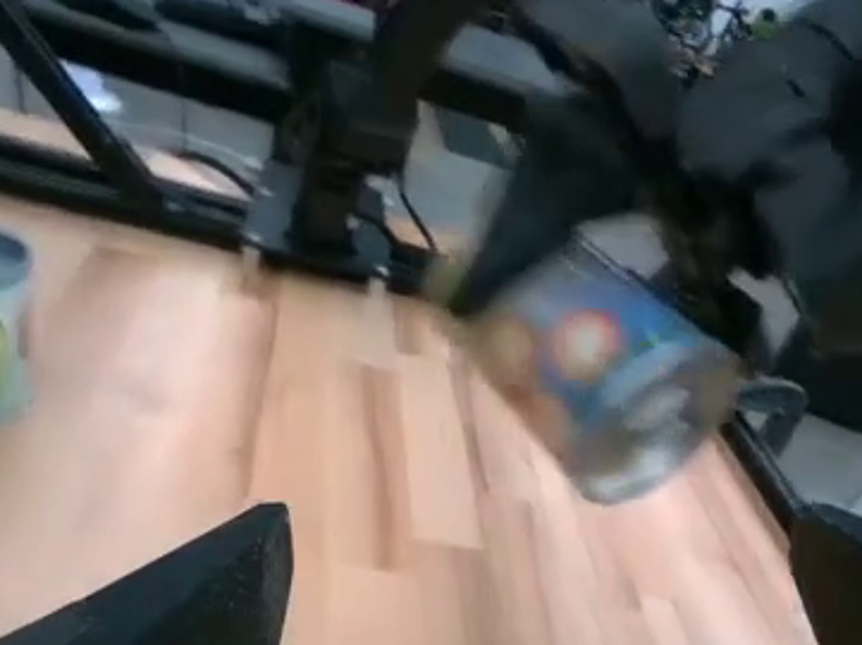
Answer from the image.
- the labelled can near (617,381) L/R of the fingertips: right
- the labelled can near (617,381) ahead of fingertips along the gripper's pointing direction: 0.12 m
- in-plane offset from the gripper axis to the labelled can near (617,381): right 0.03 m; down 0.02 m
